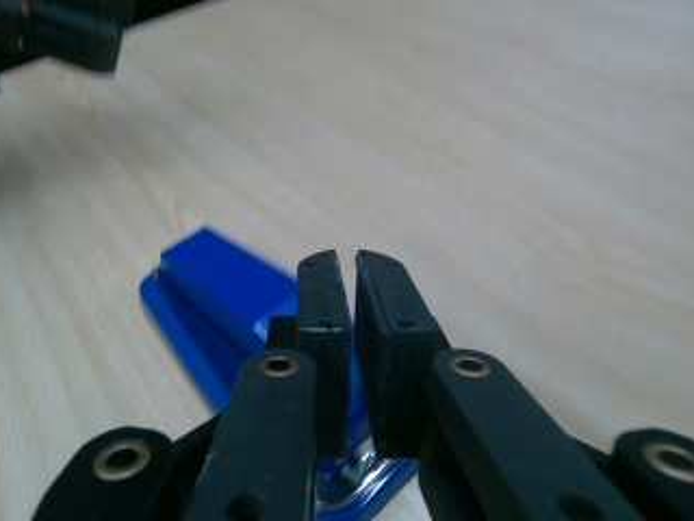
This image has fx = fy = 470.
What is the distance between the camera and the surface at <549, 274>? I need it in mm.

Maybe 210 millimeters.

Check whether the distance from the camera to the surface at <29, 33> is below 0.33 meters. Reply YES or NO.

YES

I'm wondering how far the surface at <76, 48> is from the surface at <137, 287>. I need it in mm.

Best guess: 119 millimeters.

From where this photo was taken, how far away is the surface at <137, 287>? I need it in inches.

I'd say 8.5 inches.

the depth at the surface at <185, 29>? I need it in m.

Around 0.436 meters.

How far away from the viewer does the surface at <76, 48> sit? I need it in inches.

I'd estimate 8.5 inches.

